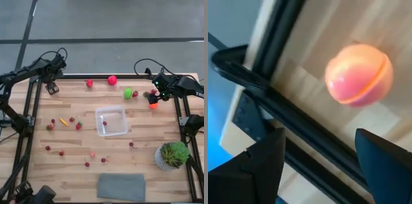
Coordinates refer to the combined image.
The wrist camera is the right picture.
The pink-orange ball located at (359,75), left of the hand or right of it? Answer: Right
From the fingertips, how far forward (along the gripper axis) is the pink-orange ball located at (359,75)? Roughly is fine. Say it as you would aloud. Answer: Six centimetres
